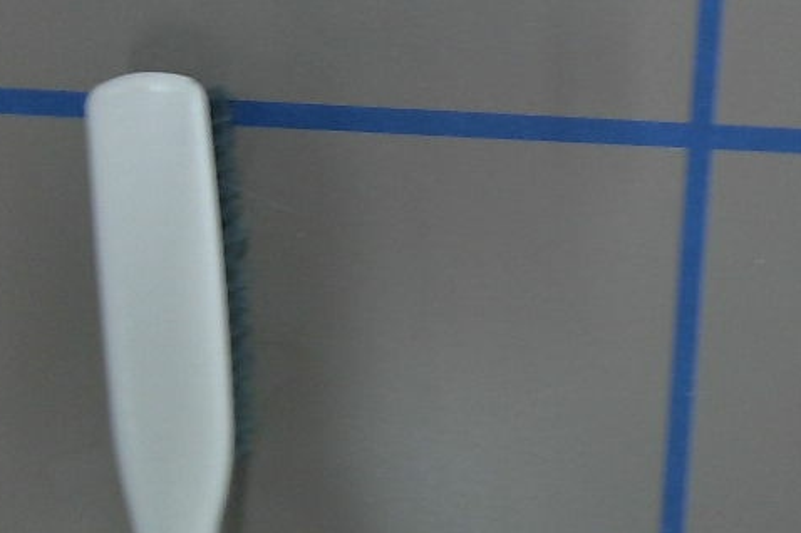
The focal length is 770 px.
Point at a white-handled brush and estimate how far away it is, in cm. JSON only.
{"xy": [160, 253], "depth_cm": 28.6}
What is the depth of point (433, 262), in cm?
32.1
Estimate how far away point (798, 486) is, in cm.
33.3
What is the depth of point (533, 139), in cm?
32.3
